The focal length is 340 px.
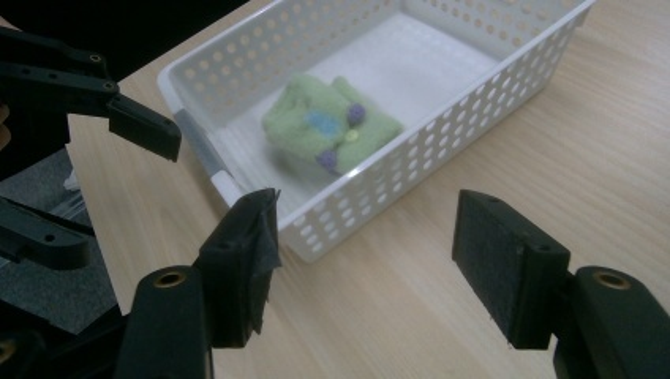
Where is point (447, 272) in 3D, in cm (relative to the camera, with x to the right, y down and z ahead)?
(8.0, 5.9, 24.2)

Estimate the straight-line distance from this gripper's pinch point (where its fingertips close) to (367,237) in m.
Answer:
0.160

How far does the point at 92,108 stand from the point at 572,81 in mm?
363

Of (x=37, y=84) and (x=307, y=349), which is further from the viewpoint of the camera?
(x=307, y=349)

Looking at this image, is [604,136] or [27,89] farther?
[604,136]

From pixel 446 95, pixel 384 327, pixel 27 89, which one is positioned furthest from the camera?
pixel 446 95

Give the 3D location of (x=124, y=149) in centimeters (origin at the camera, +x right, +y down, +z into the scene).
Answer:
(-23.6, -4.5, 38.3)

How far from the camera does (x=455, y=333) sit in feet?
0.725

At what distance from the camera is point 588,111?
0.931 ft

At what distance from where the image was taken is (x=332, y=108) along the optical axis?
0.894ft

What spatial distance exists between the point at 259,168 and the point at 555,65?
27.0 cm

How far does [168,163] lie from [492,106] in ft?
1.019

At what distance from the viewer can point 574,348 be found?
64mm

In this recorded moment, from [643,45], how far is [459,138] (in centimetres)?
20.8

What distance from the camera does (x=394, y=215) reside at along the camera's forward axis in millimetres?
273

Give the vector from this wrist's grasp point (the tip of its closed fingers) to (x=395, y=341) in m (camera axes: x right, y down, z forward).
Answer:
(0.032, 0.094, 0.114)

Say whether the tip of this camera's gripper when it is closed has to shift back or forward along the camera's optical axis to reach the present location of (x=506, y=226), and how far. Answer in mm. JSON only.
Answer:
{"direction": "back", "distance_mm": 37}

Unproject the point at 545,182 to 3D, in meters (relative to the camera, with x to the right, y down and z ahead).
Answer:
(0.161, -0.005, 0.260)

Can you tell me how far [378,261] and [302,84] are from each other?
15.7 centimetres

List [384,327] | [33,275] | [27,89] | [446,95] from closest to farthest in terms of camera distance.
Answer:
[27,89], [384,327], [446,95], [33,275]

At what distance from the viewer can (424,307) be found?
0.766 feet

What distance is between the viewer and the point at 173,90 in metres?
0.282

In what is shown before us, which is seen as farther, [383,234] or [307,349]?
[383,234]

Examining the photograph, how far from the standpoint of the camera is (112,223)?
332mm

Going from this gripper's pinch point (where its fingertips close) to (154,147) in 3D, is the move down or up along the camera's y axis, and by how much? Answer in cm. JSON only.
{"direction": "up", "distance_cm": 3.0}

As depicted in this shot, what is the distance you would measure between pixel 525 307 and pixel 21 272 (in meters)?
1.561

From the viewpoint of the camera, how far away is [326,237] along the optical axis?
0.247 metres
